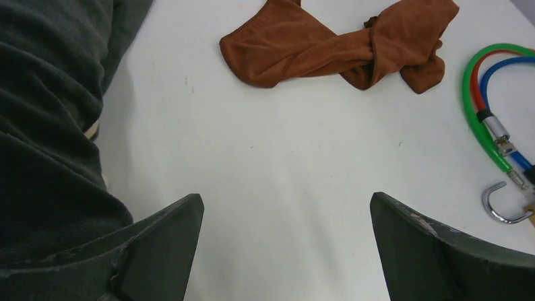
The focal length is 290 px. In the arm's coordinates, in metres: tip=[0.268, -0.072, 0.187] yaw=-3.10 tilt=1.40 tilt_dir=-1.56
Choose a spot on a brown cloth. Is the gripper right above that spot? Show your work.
Brown cloth: pixel (282, 47)
Where the gripper would land: (256, 263)
Error right in the picture ≈ 0.022 m
Error up in the picture ≈ 0.303 m
Picture right, in the arm's axes = (cos(yaw), sin(yaw)) = (cos(-3.10), sin(-3.10)) = (-0.999, -0.042)
Picture up, in the arm's axes = (-sin(yaw), cos(yaw)) = (0.042, -0.999)
Move = error right × picture right + error up × picture up = 0.022 × (-0.999, -0.042) + 0.303 × (0.042, -0.999) = (-0.009, -0.304) m
Goal = tip + move = (0.268, -0.072) + (-0.009, -0.304) = (0.259, -0.376) m
Distance to move = √((-0.009)² + (-0.304)²) = 0.304 m
Lined up (within 0.02 m)? 0.304 ≥ 0.02, so no
